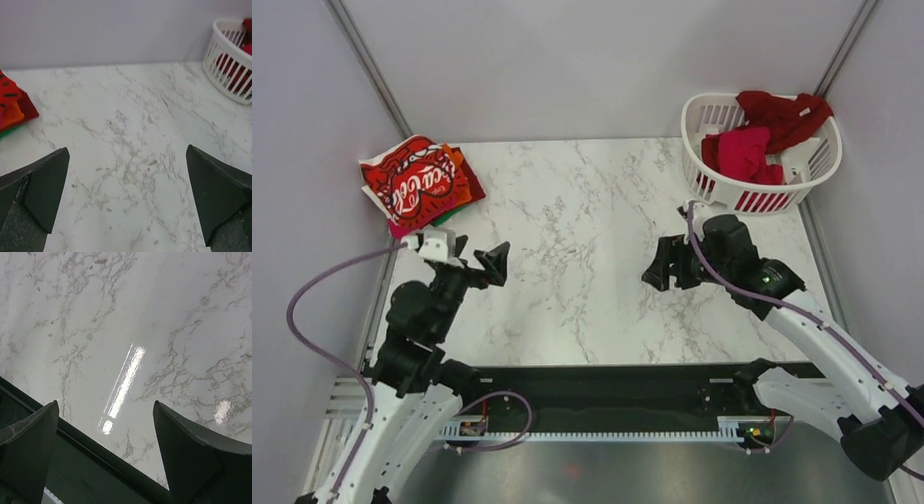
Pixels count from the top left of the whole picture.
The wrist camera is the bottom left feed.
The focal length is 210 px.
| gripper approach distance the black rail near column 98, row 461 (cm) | 5 |
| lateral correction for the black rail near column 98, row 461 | left |
